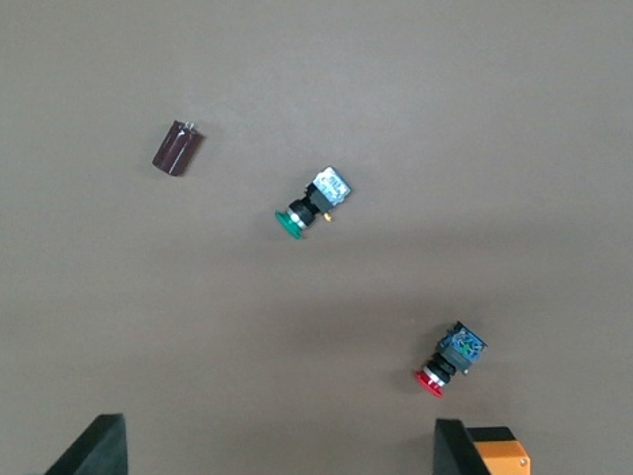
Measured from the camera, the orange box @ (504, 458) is 20.7 inches away.
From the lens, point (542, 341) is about 22.4 inches away.
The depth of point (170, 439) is 23.8 inches.
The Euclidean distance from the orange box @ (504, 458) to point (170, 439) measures 14.5 inches.
